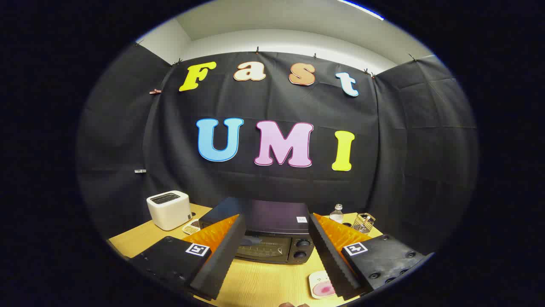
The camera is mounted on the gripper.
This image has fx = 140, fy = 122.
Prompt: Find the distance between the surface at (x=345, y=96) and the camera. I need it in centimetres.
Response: 88.6 cm

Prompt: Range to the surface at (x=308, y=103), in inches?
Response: 33.9 in

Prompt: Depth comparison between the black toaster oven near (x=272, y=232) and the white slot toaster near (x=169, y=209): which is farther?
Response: The white slot toaster

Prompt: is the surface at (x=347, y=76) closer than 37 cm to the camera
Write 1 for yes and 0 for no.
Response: 0

